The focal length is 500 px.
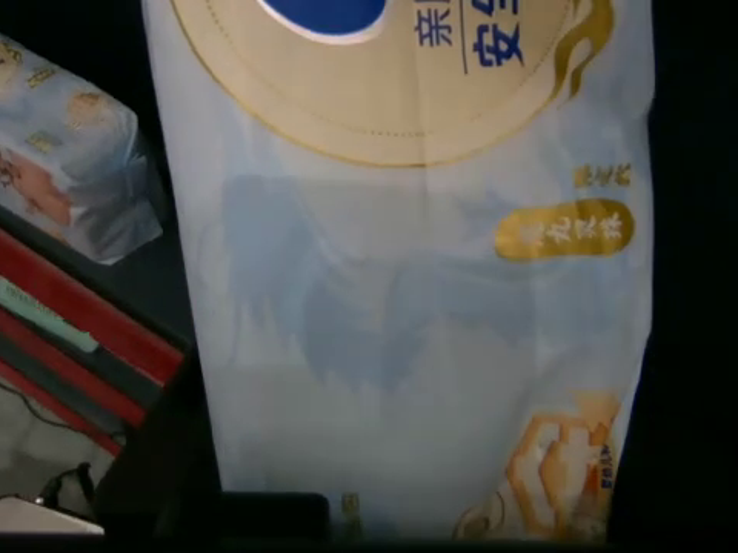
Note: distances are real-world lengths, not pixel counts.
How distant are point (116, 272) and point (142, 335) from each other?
52mm

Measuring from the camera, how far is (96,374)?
0.725m

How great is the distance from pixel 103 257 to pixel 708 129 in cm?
43.7

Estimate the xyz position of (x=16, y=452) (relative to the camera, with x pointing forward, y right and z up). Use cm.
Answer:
(103.5, -74.2, -37.0)

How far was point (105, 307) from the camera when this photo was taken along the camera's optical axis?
37.7cm

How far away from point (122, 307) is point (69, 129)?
0.440 ft

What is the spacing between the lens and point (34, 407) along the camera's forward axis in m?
1.075

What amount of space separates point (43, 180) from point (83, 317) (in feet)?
0.410

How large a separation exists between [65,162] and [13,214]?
0.134 m

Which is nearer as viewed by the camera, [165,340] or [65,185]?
[65,185]

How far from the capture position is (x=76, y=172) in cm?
29.2

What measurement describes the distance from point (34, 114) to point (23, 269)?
0.466 feet

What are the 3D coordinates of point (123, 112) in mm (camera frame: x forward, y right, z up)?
(313, -155, 103)

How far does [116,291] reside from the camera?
1.227 feet

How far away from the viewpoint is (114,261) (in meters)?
0.378

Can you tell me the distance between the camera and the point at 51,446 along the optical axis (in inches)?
41.18

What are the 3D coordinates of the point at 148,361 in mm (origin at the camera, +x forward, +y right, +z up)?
(381, -170, -66)

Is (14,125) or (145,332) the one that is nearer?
(14,125)

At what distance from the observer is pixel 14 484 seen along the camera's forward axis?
1.012 metres

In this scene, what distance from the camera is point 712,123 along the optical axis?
349mm
